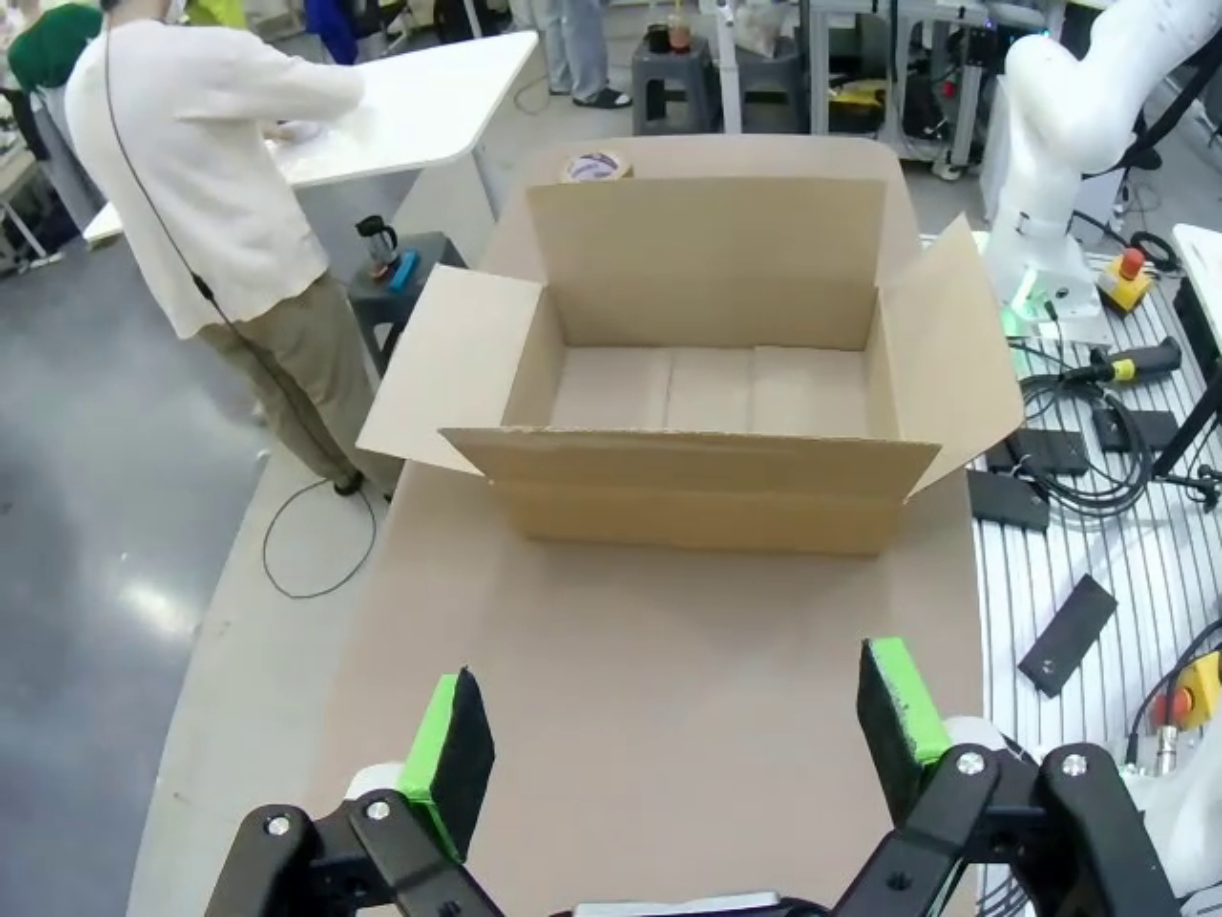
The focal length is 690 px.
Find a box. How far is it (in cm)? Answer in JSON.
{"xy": [787, 381], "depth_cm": 72.4}
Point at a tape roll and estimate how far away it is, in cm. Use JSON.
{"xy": [600, 163], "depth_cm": 94.4}
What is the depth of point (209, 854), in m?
1.31
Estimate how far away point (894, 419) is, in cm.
57.9
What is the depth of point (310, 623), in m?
1.63
